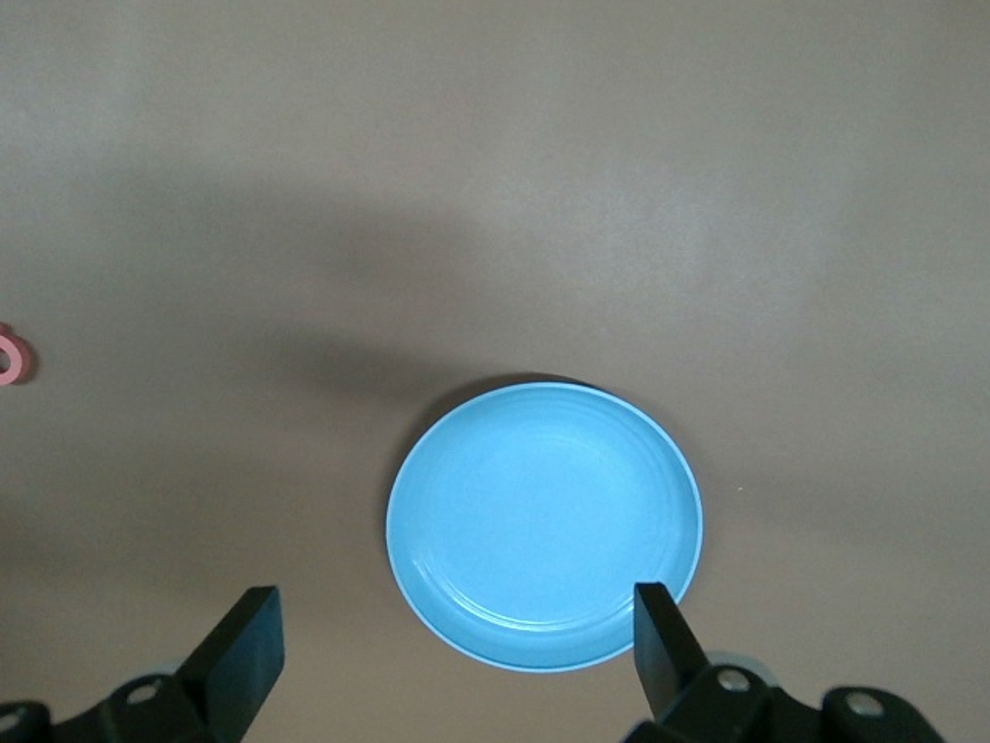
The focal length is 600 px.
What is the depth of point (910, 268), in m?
0.362
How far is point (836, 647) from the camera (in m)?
0.417
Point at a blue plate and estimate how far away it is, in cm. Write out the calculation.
Pixel: (545, 496)
Endpoints: (436, 633), (650, 418)
Apparent size = sqrt((650 - 436)^2 + (633 - 418)^2) = 303 px
Actual size ≈ 19.7 cm
Depth = focal length * actual size / apparent size = 600 * 19.7 / 303 = 39.0 cm
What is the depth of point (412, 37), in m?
0.337
